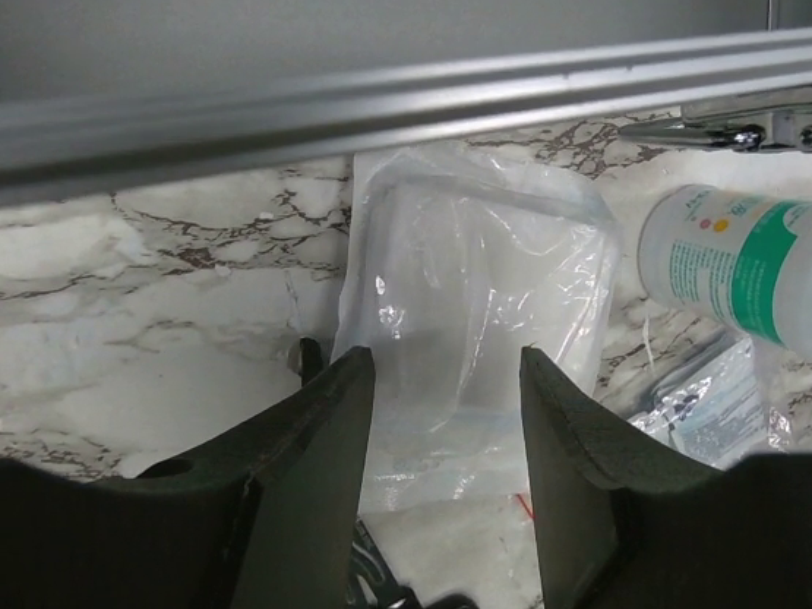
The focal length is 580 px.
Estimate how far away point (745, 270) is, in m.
0.164
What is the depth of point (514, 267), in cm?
17.1
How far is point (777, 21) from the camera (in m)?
0.201
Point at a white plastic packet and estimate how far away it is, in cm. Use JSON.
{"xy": [483, 255], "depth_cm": 16.7}
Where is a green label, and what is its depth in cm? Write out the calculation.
Location: (768, 243)
Edge pixels: (753, 332), (771, 209)
Apparent span = √((771 − 753)² + (332 − 209)²) = 124 px
Real span ≈ 3.6 cm
Distance from the camera = focal length × real span ÷ apparent span = 580 × 3.6 ÷ 124 = 16.8 cm
